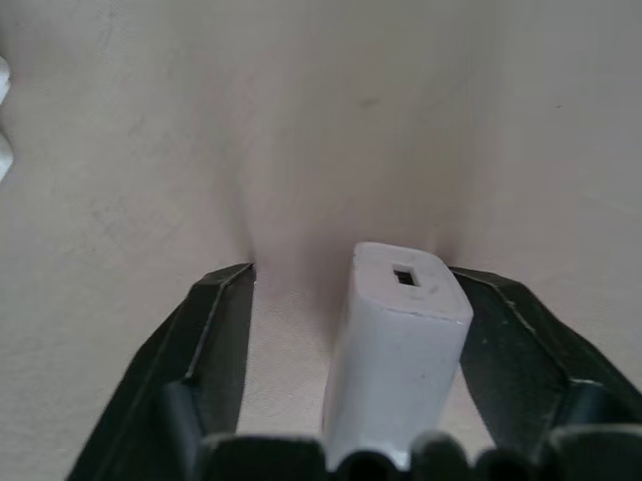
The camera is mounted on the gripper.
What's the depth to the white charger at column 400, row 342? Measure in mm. 76mm
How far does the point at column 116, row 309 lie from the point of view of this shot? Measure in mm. 118mm
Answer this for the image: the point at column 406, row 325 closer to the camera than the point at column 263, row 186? yep
